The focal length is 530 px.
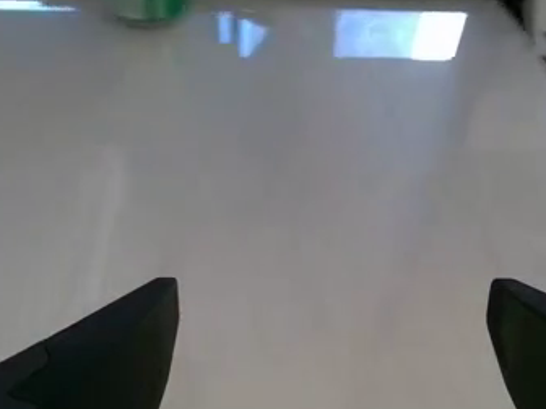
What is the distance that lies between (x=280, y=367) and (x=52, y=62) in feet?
0.949

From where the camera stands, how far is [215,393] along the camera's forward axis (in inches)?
8.28

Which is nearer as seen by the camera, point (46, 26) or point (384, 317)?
point (384, 317)

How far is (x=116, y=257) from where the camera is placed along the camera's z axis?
257 mm

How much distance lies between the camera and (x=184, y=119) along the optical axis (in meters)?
0.341

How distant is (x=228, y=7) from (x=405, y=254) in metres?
0.294

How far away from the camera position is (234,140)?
0.328 metres

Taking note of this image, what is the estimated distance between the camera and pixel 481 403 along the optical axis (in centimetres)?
21.3

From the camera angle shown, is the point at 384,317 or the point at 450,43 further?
the point at 450,43

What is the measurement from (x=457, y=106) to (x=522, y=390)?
0.305m

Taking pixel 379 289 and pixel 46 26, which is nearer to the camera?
pixel 379 289

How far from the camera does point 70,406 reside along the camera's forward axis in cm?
6.5

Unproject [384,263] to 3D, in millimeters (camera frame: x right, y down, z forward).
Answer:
(56, 30, 263)

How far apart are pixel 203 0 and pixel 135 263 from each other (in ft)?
0.979

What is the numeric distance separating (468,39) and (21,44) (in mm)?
357

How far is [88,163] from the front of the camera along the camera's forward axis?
1.005ft

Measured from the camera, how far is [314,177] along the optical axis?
1.005ft

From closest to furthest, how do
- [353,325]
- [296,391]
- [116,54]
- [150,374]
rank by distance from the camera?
[150,374], [296,391], [353,325], [116,54]

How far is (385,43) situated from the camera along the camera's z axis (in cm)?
42.7

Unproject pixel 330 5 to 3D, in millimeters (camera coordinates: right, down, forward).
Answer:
(51, -177, 471)

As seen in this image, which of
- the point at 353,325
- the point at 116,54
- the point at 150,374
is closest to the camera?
the point at 150,374

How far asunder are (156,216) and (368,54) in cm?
22.7

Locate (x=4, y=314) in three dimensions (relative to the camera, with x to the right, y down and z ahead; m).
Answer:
(-0.120, 0.049, 0.231)
